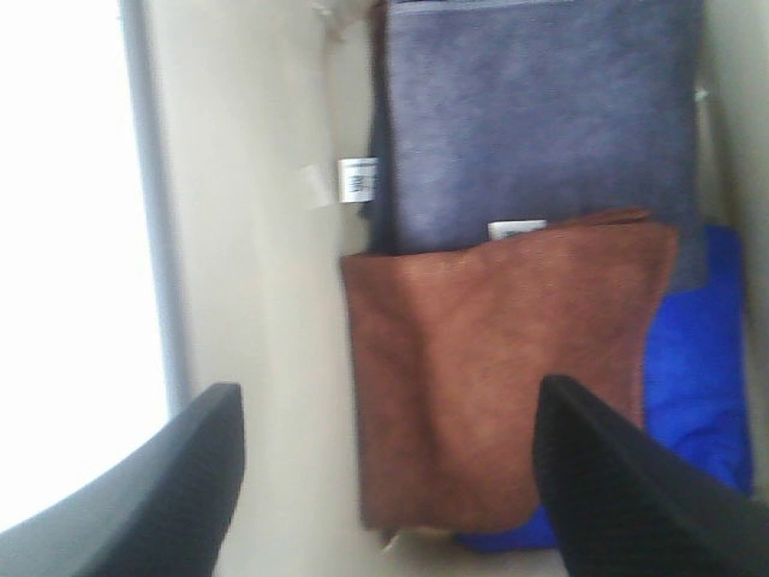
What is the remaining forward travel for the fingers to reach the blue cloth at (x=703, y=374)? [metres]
0.188 metres.
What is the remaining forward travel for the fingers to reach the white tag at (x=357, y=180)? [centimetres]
26.8 centimetres.
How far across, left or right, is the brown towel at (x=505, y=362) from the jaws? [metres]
Right by 0.068 metres.
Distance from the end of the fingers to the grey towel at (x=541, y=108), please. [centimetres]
26.6 centimetres.
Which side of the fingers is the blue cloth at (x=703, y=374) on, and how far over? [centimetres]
Right by 18.0 centimetres.
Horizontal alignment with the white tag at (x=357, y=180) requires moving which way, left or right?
Left.
